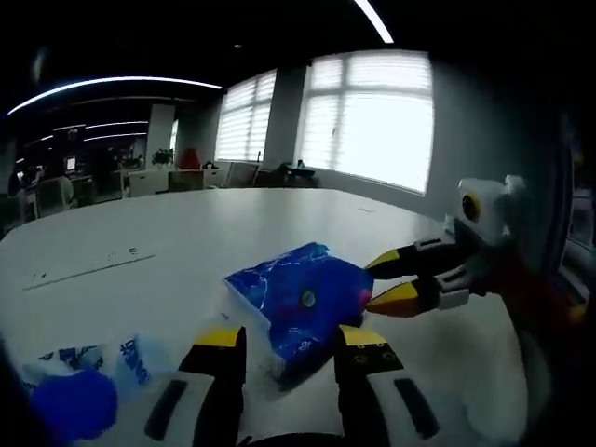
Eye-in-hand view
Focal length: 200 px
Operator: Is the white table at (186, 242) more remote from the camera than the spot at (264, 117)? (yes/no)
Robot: No
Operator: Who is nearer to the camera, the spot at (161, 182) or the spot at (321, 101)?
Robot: Pretty sure it's the spot at (321, 101).
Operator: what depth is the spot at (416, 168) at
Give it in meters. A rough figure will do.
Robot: I'd say 1.6 meters.
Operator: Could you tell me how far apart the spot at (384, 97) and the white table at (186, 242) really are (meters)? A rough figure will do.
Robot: 2.3 meters
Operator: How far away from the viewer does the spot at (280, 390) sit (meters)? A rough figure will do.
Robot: Somewhere near 0.1 meters.
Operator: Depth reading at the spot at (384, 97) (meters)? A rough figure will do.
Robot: I'd estimate 1.6 meters.
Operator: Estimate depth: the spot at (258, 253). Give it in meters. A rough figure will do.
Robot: Around 0.3 meters.
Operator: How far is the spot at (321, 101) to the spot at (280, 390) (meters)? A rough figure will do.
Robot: roughly 2.8 meters
